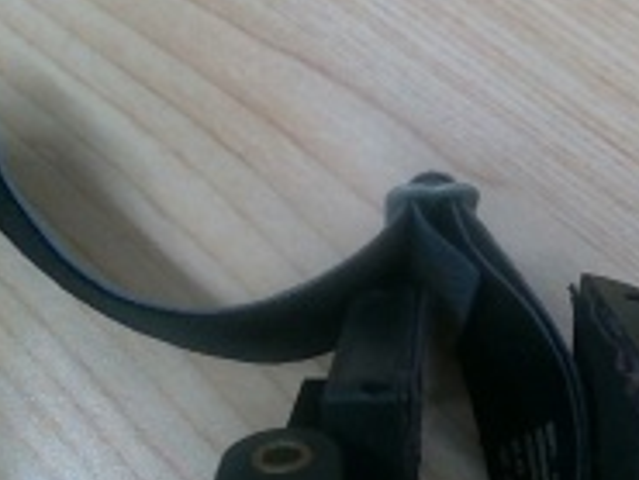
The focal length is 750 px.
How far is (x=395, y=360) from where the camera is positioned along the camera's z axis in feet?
0.247

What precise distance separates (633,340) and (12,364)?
3.69 inches

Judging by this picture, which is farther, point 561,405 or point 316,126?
point 316,126

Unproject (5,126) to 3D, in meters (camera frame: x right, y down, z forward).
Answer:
(-0.054, -0.019, 0.141)

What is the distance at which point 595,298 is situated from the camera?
87mm

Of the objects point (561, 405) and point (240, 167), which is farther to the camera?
point (240, 167)

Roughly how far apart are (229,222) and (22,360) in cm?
3.9

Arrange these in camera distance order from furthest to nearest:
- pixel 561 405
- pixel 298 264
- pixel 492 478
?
pixel 298 264, pixel 492 478, pixel 561 405

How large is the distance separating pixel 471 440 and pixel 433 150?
0.168 ft

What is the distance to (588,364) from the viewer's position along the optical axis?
0.086m

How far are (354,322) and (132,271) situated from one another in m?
0.056

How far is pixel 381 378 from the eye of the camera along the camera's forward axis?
0.237 feet

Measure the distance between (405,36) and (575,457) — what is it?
0.091 meters

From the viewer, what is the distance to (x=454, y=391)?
0.370ft

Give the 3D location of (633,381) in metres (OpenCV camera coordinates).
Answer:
(0.032, 0.014, 0.073)

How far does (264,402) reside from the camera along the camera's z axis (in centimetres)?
11.6

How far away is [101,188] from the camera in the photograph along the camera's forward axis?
135 millimetres

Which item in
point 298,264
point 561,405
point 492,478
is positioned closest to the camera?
point 561,405

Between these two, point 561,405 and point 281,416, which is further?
point 281,416

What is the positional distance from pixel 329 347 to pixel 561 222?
5.0 cm

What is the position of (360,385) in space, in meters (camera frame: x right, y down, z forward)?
(0.004, 0.014, 0.072)

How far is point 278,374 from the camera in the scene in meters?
0.116

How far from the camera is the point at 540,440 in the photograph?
8.2 centimetres
